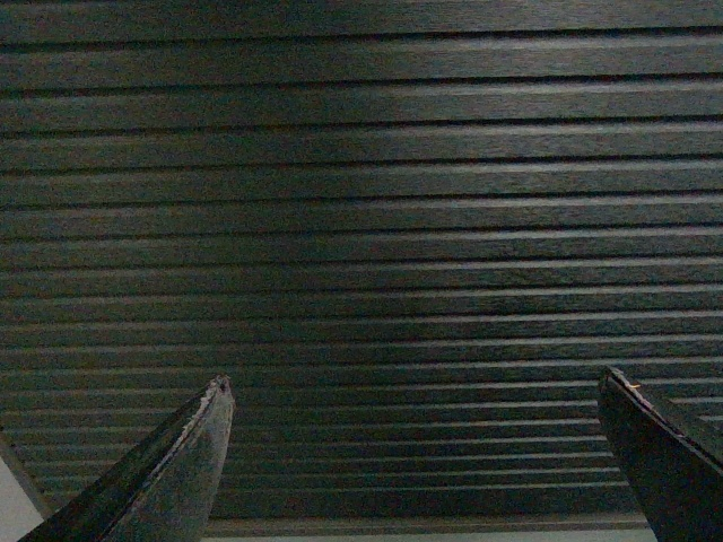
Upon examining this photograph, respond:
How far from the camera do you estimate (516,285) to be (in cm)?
31.7

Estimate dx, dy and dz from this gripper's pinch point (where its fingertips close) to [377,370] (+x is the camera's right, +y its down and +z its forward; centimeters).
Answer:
(-0.3, 4.9, 25.6)

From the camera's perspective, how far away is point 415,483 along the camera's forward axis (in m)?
0.422

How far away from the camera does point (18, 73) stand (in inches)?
9.92

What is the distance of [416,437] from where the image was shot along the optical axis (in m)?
0.392

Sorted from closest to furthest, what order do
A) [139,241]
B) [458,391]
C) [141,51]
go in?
[141,51]
[139,241]
[458,391]

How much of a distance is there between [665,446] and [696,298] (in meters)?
0.306

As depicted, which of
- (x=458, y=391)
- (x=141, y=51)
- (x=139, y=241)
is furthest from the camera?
(x=458, y=391)

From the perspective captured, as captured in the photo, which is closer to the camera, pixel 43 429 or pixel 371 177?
pixel 371 177

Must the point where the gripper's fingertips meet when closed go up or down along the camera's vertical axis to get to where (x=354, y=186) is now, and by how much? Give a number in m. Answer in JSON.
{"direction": "up", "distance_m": 0.080}

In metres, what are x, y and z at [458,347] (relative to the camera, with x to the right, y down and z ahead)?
(0.066, 0.051, 0.344)

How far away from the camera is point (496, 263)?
1.010 ft

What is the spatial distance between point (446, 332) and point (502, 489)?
193mm

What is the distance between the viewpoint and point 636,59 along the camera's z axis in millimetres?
244

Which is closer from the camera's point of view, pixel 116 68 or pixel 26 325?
pixel 116 68

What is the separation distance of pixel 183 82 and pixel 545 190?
8.67 inches

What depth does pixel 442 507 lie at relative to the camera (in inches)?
17.68

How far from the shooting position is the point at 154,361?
35.1 centimetres

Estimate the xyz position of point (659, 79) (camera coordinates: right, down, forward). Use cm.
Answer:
(16.0, -11.2, 25.1)

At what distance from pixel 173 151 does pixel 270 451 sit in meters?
0.267

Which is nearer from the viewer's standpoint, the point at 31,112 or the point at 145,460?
the point at 145,460

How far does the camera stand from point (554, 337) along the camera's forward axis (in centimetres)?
34.4

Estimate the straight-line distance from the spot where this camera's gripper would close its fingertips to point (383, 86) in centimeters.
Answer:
19.8

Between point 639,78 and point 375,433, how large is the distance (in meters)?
0.316

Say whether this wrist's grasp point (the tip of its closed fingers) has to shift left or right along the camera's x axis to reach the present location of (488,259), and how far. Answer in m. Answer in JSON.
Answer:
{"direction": "right", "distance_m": 0.070}

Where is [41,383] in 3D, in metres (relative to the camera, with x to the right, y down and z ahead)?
(-0.264, 0.083, 0.361)

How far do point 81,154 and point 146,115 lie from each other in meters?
0.052
